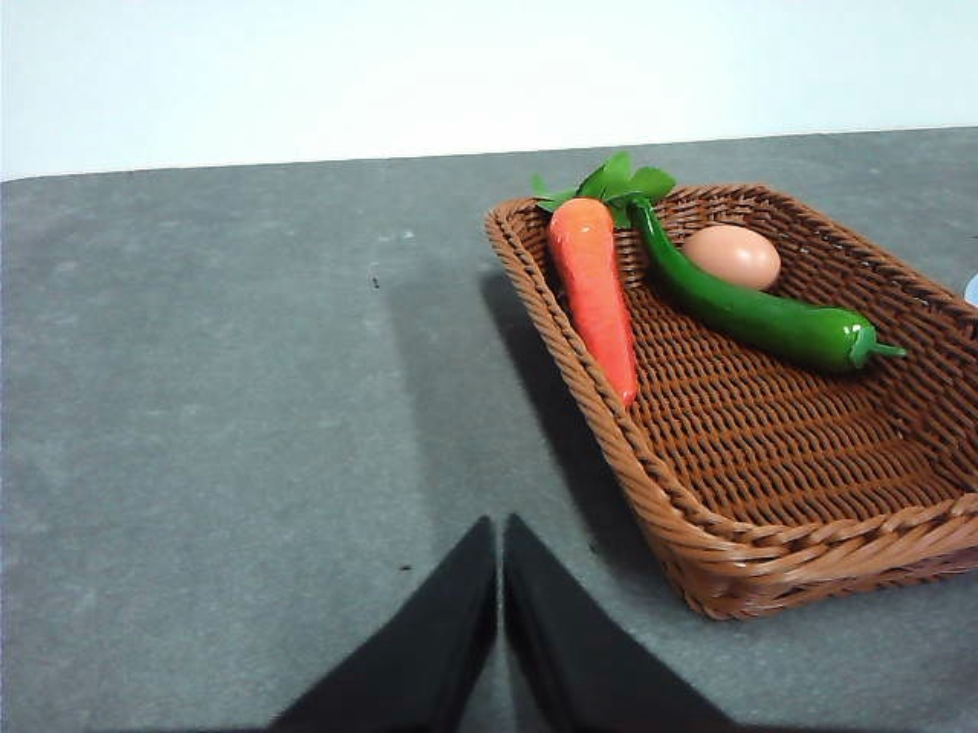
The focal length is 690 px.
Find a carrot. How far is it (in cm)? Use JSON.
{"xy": [596, 292], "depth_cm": 35.9}
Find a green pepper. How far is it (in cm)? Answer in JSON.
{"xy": [749, 313], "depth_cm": 37.2}
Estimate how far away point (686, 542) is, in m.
0.200
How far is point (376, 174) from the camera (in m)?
0.677
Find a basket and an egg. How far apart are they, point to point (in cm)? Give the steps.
Basket: pixel (734, 460), depth ≈ 30.7 cm
Egg: pixel (732, 254), depth ≈ 40.7 cm
Offset in the image plane ≈ 11.2 cm
Depth offset = 40.7 - 30.7 = 10.0 cm
Distance = sqrt(offset in the image plane^2 + depth offset^2) = sqrt(11.2^2 + 10.0^2) = 15.0 cm
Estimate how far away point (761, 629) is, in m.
0.248
